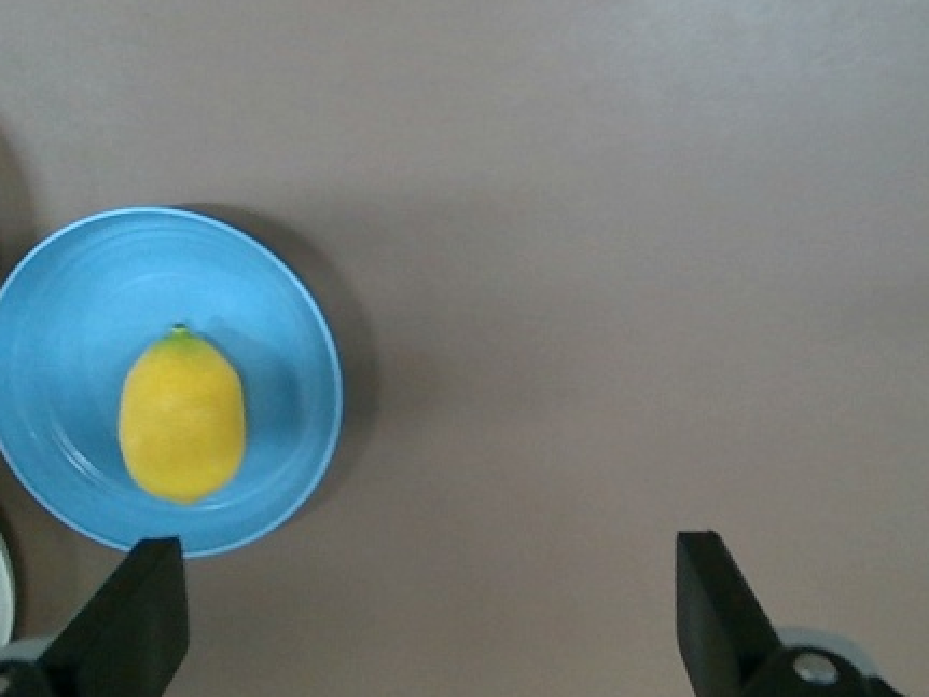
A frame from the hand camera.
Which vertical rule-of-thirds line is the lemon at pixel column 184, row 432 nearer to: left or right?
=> left
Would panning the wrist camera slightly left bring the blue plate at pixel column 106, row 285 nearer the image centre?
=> yes
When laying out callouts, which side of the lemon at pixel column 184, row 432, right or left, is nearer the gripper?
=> right
